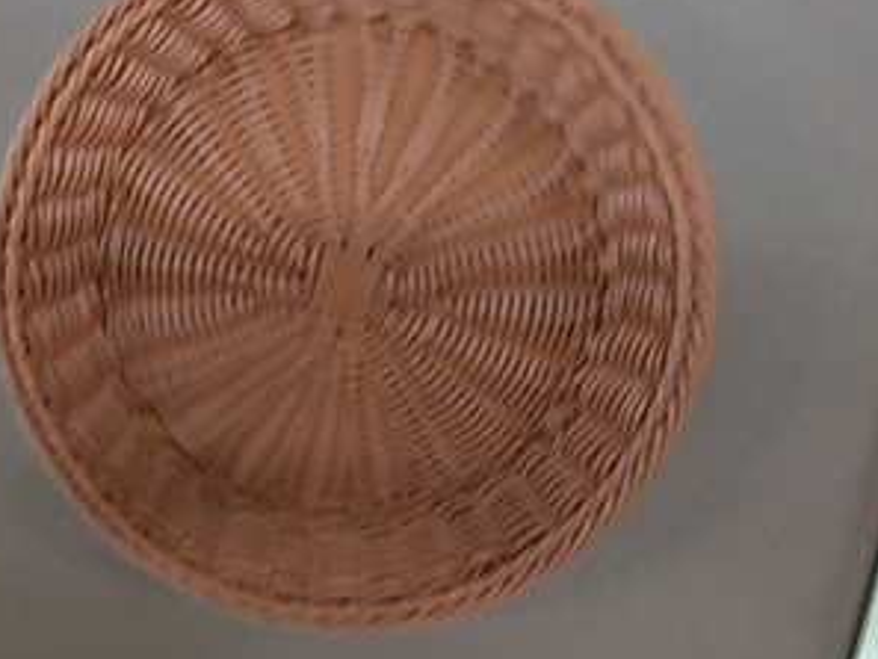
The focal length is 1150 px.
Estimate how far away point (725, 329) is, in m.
0.51
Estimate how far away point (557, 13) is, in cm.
41.7
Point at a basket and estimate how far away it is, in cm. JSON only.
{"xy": [353, 264], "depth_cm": 49.9}
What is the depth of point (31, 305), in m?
0.48
